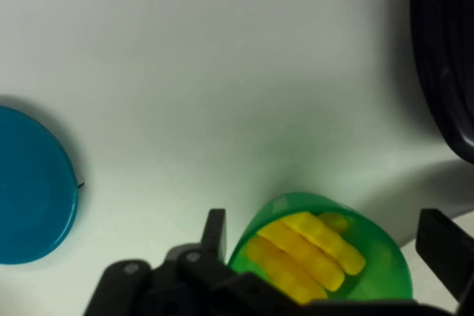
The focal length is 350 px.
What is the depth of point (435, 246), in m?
0.142
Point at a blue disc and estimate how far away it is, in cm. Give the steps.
Location: (7, 184)
Edges: (9, 108), (9, 264)
Apparent size = 264 - 108 = 156 px
True size ≈ 9.6 cm
Distance from the camera = focal length · true size / apparent size = 350 · 9.6 / 156 = 21.5 cm
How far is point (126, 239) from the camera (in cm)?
22.5
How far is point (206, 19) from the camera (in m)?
0.200
